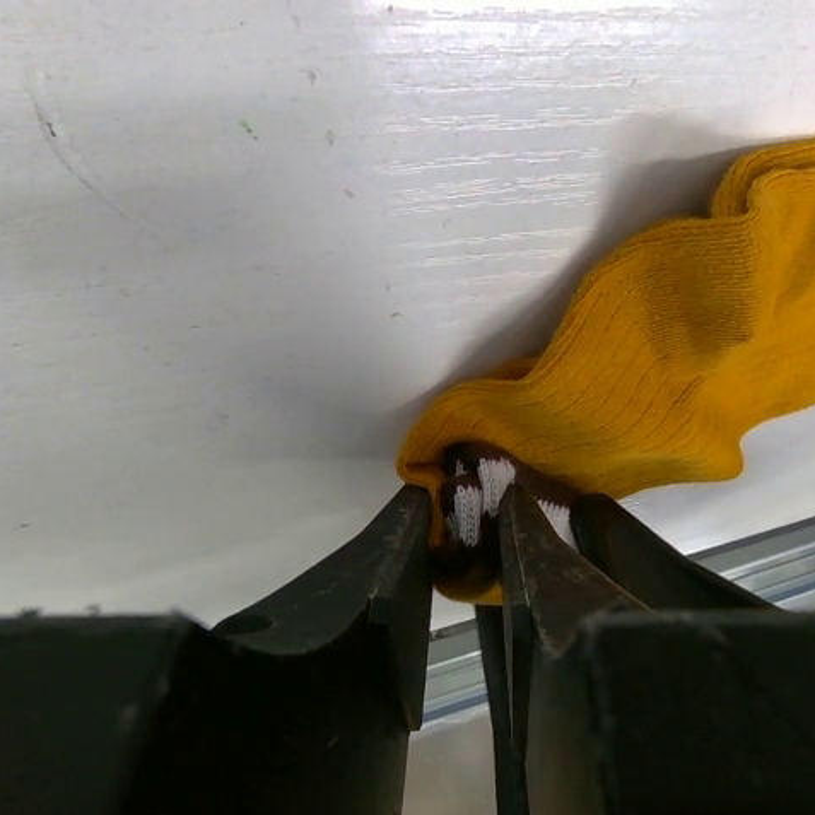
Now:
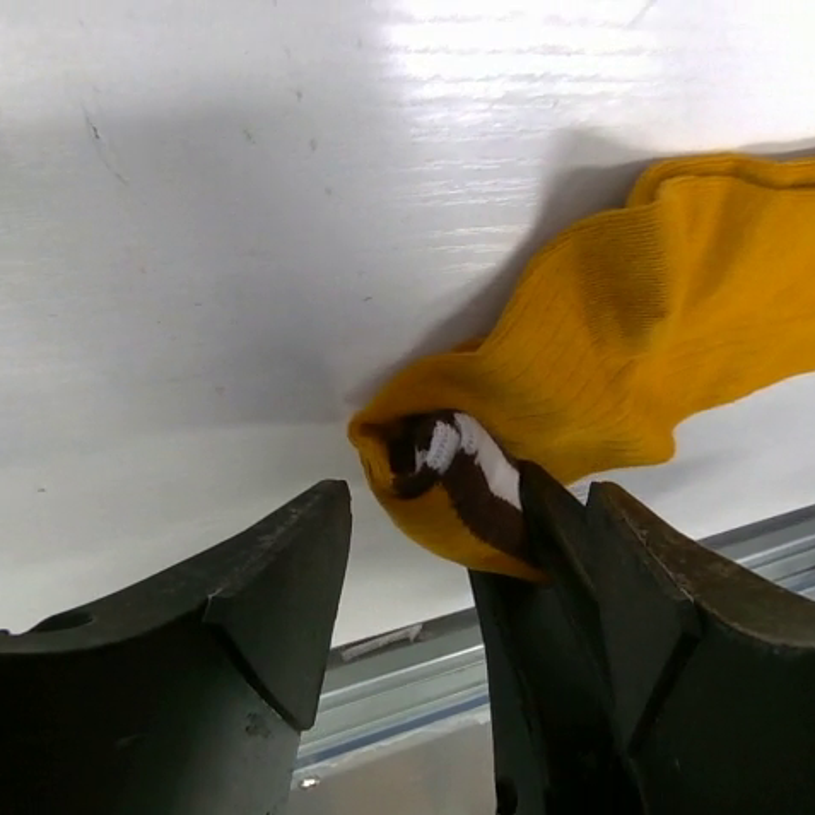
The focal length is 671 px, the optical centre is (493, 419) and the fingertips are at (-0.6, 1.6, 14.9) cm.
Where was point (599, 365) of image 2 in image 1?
[662, 384]
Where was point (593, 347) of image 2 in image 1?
[657, 365]
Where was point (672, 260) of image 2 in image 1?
[759, 275]
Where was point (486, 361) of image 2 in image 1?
[532, 391]
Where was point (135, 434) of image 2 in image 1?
[126, 469]
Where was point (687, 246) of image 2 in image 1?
[776, 248]
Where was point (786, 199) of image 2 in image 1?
out of view
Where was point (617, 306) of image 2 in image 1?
[688, 323]
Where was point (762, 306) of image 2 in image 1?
out of view
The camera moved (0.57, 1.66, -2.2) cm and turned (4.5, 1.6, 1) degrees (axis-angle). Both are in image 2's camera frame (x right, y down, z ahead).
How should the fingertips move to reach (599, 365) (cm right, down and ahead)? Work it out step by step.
Same point in image 1: (662, 384)
Lens distortion: small
With the camera's turn undone = (662, 384) rotated by (-4.5, -1.6, -1) degrees = (642, 434)
Parallax in y = 434 − 365 = 69 px
Pixels from centre = 434 − 419 = 15 px
Depth = (focal length × move down − pixels from centre × move ahead) ÷ parallax = (671 × 1.66 − 15 × (-2.2)) ÷ 69 = (1113.86 − (-33)) ÷ 69 = 1146.86 ÷ 69 = 16.6 cm
Right of the camera = (x − centre x) × depth ÷ focal length = (599 − 493) × 16.6 ÷ 671 = 2.6 cm
Down from the camera = (y − centre y) × depth ÷ focal length = (365 − 419) × 16.6 ÷ 671 = -1.3 cm
From the fingertips = (right, down, depth) − fingertips = (2.6, -1.3, 16.6) − (-0.6, 1.6, 14.9) = (3.2, -2.9, 1.7) cm
Is that point where the fingertips would close? no
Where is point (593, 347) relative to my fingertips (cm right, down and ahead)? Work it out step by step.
Same point in image 1: (657, 365)
Lens distortion: small
With the camera's turn undone = (657, 365) rotated by (-4.5, -1.6, -1) degrees = (636, 415)
Parallax in y = 415 − 347 = 68 px
Pixels from centre = 415 − 419 = -4 px
Depth = (focal length × move down − pixels from centre × move ahead) ÷ parallax = (671 × 1.66 − (-4) × (-2.2)) ÷ 68 = (1113.86 − 8.8) ÷ 68 = 1105.06 ÷ 68 = 16.3 cm
Right of the camera = (x − centre x) × depth ÷ focal length = (593 − 493) × 16.3 ÷ 671 = 2.4 cm
Down from the camera = (y − centre y) × depth ÷ focal length = (347 − 419) × 16.3 ÷ 671 = -1.7 cm
From the fingertips = (right, down, depth) − fingertips = (2.4, -1.7, 16.3) − (-0.6, 1.6, 14.9) = (3.0, -3.3, 1.4) cm
Is that point where the fingertips would close? no
